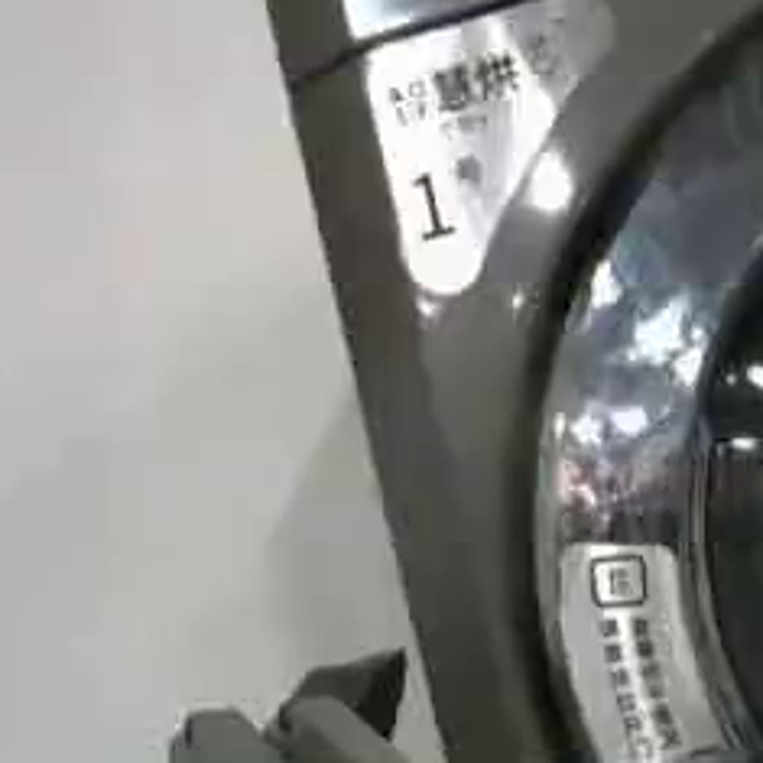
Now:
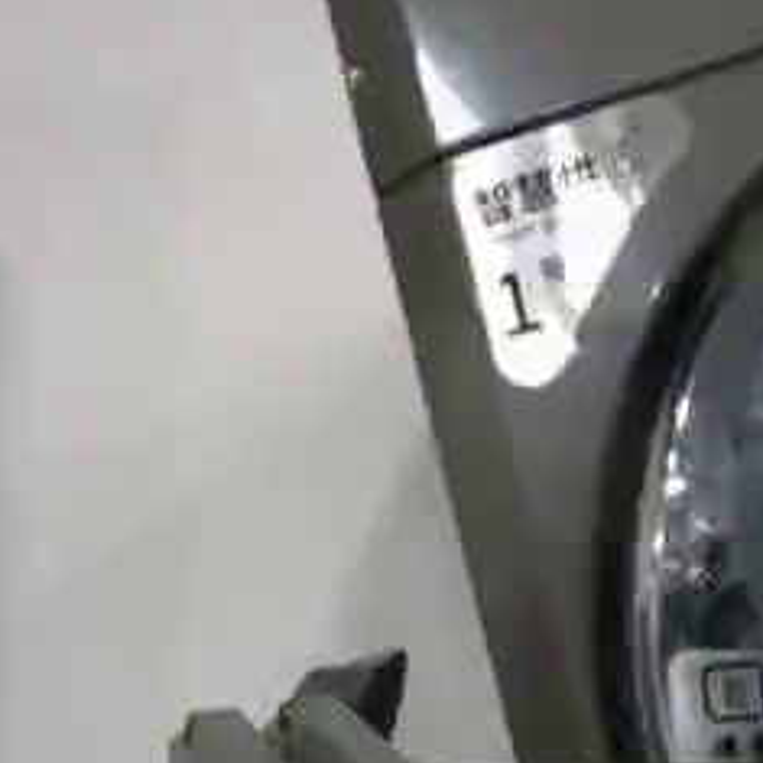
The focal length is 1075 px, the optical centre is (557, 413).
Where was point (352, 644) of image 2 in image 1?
[285, 577]
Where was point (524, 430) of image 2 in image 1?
[436, 337]
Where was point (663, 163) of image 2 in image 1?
[584, 65]
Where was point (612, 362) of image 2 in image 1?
[525, 270]
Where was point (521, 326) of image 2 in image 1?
[434, 229]
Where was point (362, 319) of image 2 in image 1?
[297, 245]
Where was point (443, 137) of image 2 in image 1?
[357, 30]
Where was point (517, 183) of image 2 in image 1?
[434, 80]
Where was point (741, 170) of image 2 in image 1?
[665, 71]
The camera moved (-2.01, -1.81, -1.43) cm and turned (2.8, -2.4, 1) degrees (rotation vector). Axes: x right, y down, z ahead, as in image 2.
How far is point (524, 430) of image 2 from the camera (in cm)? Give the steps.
Same point in image 1: (436, 337)
Lens distortion: small
Without the rotation = (436, 337) rotated by (-2.8, 2.4, -1) degrees = (481, 392)
Shift in x = 481 - 524 = -43 px
Pixels from centre = 481 - 557 = -76 px
Depth = (focal length * move right - pixels from centre * move ahead) / shift = (1075 * (-2.01) - (-76) * (-1.43)) / (-43) = (-2160.75 - 108.68) / (-43) = -2269.43 / (-43) = 52.8 cm
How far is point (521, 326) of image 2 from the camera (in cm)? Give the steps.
Same point in image 1: (434, 229)
Lens distortion: small
Without the rotation = (434, 229) rotated by (-2.8, 2.4, -1) degrees = (477, 285)
Shift in x = 477 - 521 = -44 px
Pixels from centre = 477 - 557 = -80 px
Depth = (focal length * move right - pixels from centre * move ahead) / shift = (1075 * (-2.01) - (-80) * (-1.43)) / (-44) = (-2160.75 - 114.4) / (-44) = -2275.15 / (-44) = 51.7 cm
